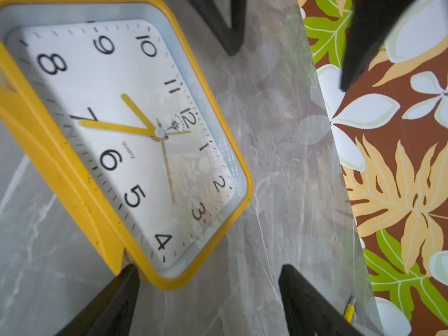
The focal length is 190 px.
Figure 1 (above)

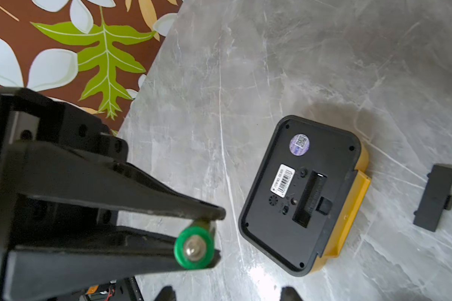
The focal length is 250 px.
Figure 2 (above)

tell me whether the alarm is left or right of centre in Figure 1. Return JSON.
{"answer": "left"}
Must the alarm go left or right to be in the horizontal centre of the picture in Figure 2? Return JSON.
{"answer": "left"}
